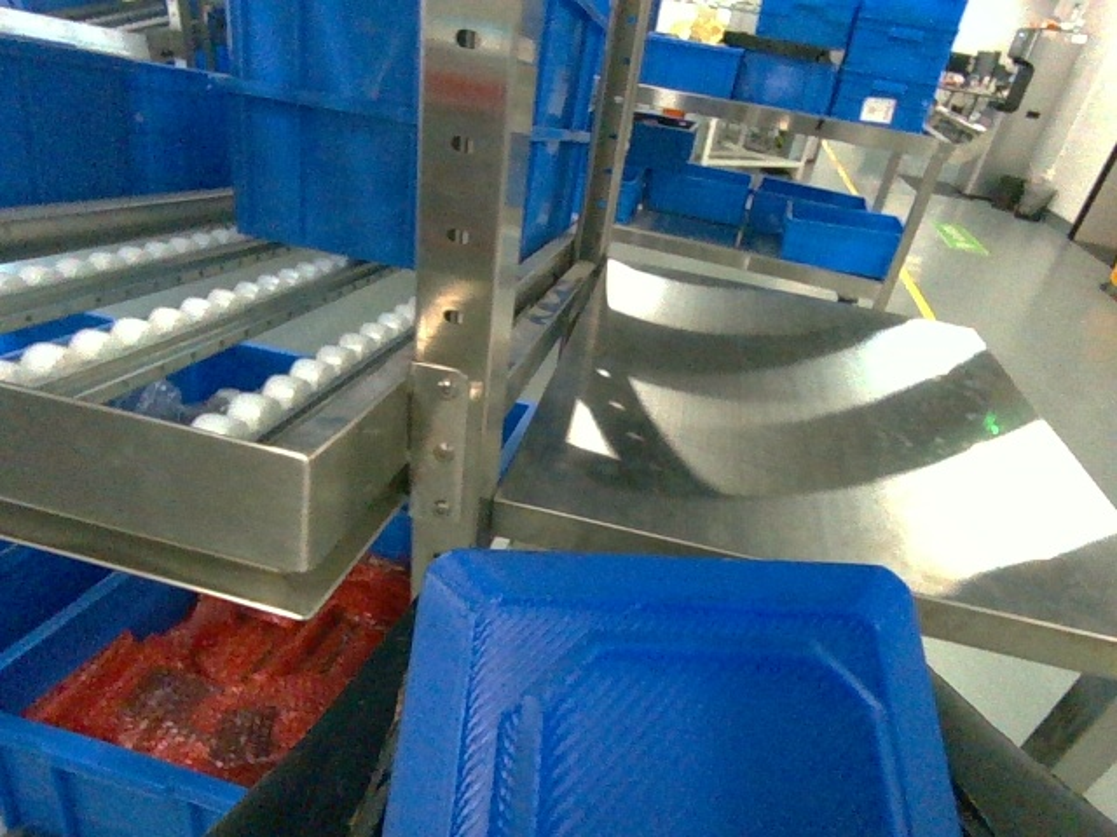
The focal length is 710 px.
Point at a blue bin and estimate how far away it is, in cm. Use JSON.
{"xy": [596, 693], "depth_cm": 6.2}
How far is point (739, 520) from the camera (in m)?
0.56
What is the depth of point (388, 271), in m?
0.94
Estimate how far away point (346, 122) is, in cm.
74.7
